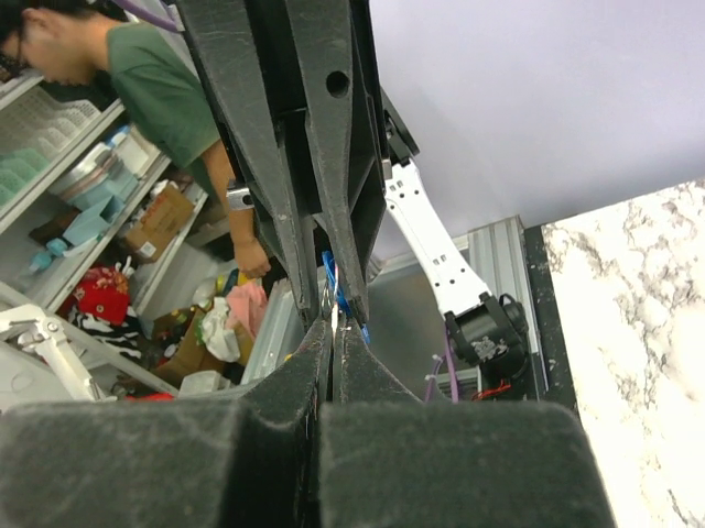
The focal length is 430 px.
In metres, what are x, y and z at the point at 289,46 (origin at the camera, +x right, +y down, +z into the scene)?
(-0.024, -0.081, 0.158)

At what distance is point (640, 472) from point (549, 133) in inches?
18.19

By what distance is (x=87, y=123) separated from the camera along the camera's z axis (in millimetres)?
2165

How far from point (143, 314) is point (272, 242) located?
7.419 feet

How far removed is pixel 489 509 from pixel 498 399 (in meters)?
0.594

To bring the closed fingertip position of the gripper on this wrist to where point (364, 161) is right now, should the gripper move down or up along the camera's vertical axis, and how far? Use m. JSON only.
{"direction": "up", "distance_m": 0.060}

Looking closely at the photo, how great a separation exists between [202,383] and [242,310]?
37.2 cm

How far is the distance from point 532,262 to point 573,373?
21.1cm

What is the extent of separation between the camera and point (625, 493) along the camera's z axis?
440 mm

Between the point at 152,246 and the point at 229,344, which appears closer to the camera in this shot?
the point at 229,344

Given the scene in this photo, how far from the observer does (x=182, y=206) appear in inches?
93.45

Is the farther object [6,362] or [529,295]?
[6,362]

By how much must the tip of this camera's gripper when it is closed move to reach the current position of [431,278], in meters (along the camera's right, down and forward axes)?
(0.097, -0.005, 0.371)

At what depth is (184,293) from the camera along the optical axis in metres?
2.738

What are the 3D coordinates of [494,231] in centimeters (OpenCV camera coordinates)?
(25.2, -6.4, 78.5)

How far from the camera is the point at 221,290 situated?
2.525m

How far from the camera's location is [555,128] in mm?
640

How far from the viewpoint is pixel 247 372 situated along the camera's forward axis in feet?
2.988

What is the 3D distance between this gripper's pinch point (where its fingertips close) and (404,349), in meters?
0.589

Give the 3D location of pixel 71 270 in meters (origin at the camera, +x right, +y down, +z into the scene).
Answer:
(-1.214, 0.015, 1.827)

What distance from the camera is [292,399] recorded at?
7.8cm

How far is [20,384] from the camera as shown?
1.896 metres

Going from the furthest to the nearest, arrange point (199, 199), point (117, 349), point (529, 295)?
point (199, 199)
point (117, 349)
point (529, 295)

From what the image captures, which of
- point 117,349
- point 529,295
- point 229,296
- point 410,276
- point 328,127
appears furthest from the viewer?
point 229,296

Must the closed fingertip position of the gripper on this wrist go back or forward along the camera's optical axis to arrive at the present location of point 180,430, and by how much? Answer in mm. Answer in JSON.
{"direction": "back", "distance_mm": 117}

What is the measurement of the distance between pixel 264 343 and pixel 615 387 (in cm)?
66.5

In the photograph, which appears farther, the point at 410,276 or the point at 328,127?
the point at 410,276
